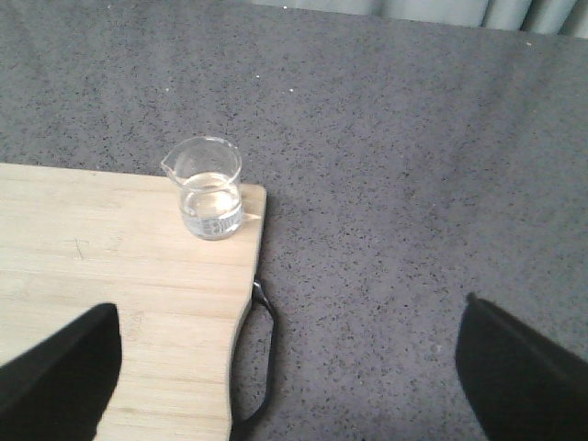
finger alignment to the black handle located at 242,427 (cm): left: 3; down: 13
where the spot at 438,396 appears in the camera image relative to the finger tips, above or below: below
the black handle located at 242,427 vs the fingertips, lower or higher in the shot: lower
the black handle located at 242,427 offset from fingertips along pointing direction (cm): 10
